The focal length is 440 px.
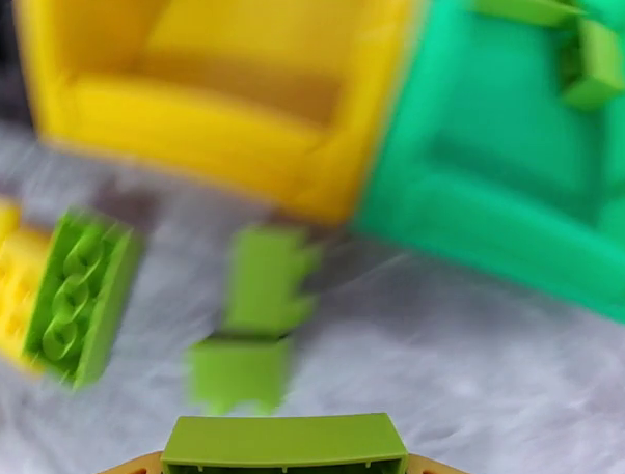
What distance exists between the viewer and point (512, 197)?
119mm

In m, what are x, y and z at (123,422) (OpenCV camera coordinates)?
(-0.079, 0.078, 0.159)

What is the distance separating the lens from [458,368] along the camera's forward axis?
0.519ft

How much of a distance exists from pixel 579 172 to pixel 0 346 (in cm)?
26.3

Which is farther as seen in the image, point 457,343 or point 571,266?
point 457,343

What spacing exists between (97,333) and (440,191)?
0.13 m

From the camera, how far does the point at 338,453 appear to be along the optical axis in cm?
7.0

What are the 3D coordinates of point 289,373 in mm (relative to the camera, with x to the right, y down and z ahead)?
(-8, 51, 160)

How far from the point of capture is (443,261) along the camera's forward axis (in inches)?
6.42

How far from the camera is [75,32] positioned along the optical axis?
124mm

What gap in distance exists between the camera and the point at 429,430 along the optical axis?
0.15m

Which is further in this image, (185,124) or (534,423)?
(534,423)

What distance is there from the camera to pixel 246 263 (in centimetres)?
13.4

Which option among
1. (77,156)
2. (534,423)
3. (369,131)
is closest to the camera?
(369,131)

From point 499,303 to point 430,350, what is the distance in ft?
0.11

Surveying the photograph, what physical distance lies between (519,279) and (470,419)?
0.06 meters

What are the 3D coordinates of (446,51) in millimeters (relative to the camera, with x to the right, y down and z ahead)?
(32, -43, 91)

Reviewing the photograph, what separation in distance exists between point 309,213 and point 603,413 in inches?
6.37

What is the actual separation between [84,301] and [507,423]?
174 millimetres

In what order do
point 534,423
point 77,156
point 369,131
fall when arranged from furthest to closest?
point 77,156, point 534,423, point 369,131

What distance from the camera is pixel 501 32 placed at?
0.17 m

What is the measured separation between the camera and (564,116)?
0.17 metres
